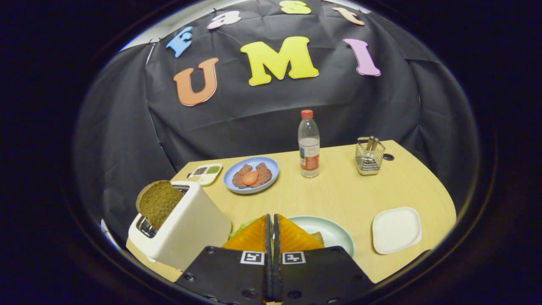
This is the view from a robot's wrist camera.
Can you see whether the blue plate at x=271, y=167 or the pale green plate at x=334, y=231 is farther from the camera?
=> The blue plate.
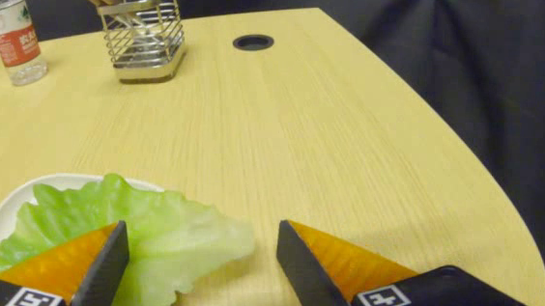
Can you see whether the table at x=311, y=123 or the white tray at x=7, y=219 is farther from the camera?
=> The table.
